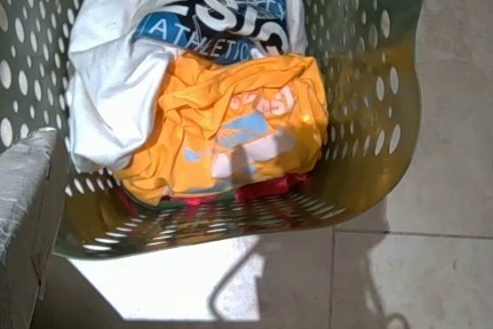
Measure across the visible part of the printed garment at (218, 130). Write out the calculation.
Actual span ~ 12.1 cm
Opposite edges: (207, 60), (229, 190)
Span in pixels = sqrt((229 - 207)**2 + (190 - 60)**2) = 132 px
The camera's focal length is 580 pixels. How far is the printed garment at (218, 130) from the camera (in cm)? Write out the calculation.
Distance from the camera = focal length * actual span / span in pixels = 580 * 12.1 / 132 = 53.2 cm
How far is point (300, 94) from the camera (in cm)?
52.6
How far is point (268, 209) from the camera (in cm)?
48.3
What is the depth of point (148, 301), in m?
0.643
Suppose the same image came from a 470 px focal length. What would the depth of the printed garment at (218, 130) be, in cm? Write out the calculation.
Distance from the camera = focal length * actual span / span in pixels = 470 * 12.1 / 132 = 43.1 cm
